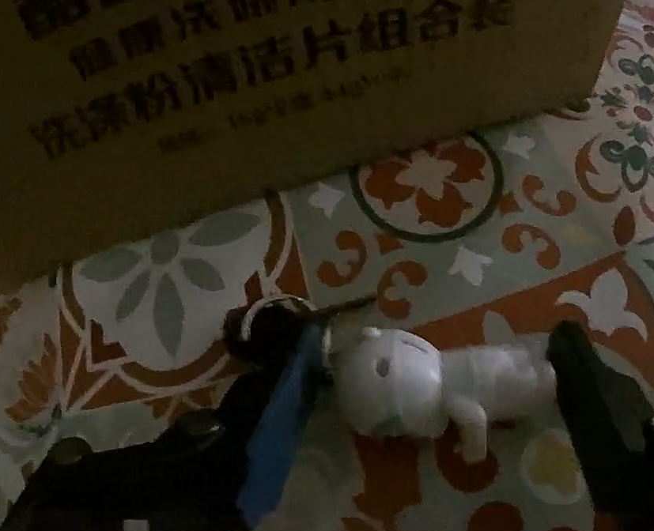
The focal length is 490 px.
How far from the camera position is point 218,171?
0.14 m

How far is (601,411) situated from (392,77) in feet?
0.32

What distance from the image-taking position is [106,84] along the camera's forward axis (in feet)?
0.34

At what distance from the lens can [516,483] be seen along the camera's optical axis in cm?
10.7

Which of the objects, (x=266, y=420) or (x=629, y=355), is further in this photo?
(x=629, y=355)

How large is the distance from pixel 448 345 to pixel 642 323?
0.189 feet

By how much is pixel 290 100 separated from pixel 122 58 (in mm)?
47

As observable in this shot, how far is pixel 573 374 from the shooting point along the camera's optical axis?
9.0 centimetres

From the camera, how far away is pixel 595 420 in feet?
0.25

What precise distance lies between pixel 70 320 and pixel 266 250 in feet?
0.25

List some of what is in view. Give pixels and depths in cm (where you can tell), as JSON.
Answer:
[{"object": "dark keyring", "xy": [275, 323]}, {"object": "small white figurine", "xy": [433, 382], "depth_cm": 10.1}]

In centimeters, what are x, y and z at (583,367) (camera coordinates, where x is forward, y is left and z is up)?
(8.8, -5.1, -2.2)

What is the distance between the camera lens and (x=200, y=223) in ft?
0.53

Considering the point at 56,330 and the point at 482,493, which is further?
the point at 56,330

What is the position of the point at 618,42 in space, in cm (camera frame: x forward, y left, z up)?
(17.3, -12.8, 10.0)

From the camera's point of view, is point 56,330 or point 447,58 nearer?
point 447,58

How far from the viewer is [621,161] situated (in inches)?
5.65

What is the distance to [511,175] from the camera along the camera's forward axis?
0.490 feet
